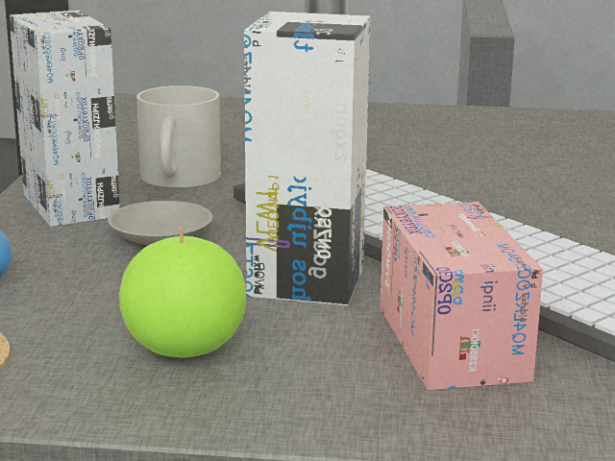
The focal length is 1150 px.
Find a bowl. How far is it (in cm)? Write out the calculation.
Location: (159, 220)
Opposite edges: (113, 228), (211, 214)
Size in pixels = √((211 − 113)² + (228 − 214)²) = 99 px
True size ≈ 8.4 cm
Depth = focal length × true size ÷ size in pixels = 1150 × 8.4 ÷ 99 = 97.6 cm
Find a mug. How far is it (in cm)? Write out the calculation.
Location: (179, 135)
Opposite edges: (138, 137), (219, 135)
Size in pixels = √((219 − 138)² + (137 − 135)²) = 81 px
True size ≈ 7.5 cm
Depth = focal length × true size ÷ size in pixels = 1150 × 7.5 ÷ 81 = 106.5 cm
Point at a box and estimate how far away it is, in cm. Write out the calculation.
Location: (306, 155)
Opposite edges: (299, 300), (307, 13)
Size in pixels = √((307 − 299)² + (300 − 13)²) = 287 px
True size ≈ 20.5 cm
Depth = focal length × true size ÷ size in pixels = 1150 × 20.5 ÷ 287 = 82.1 cm
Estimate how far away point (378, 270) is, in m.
0.888
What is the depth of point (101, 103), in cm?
95.4
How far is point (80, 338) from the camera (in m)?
0.772
